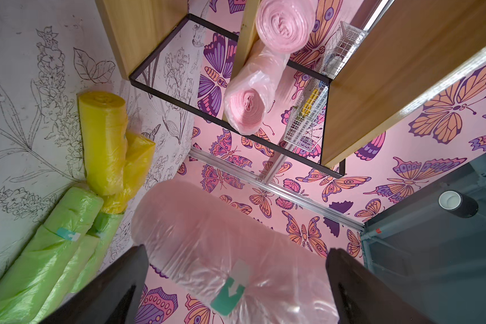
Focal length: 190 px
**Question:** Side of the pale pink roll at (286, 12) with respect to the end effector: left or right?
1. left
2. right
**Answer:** 2

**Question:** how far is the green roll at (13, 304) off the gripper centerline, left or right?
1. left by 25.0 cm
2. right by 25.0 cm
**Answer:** 1

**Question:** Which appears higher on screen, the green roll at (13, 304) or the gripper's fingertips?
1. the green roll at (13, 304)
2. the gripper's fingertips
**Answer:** 2

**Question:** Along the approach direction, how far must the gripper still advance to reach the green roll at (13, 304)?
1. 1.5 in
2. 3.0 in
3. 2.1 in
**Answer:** 3

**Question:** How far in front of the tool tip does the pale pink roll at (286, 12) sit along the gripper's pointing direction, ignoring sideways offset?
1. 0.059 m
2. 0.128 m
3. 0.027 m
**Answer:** 2

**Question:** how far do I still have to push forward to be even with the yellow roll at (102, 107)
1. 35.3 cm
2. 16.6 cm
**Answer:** 2

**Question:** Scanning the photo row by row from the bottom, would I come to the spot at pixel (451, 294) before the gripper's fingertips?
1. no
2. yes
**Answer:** 2

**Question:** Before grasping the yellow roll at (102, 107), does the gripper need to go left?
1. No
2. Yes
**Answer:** 2

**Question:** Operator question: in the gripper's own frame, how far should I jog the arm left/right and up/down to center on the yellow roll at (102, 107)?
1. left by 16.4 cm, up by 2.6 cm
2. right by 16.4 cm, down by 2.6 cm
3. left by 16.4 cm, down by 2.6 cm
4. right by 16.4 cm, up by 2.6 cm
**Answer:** 1

